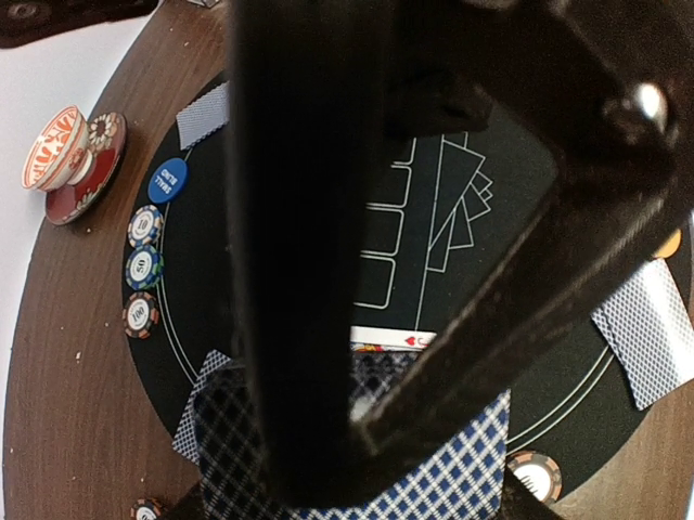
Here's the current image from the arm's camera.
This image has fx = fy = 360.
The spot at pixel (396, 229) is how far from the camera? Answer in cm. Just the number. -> 24.3
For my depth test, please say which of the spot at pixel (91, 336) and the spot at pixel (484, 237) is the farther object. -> spot at pixel (91, 336)
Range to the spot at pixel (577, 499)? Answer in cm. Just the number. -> 16.6
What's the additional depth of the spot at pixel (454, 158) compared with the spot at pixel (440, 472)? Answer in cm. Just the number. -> 18.7
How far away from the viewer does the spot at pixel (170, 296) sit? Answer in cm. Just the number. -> 27.0
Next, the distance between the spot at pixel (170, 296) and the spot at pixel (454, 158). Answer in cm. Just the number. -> 24.5
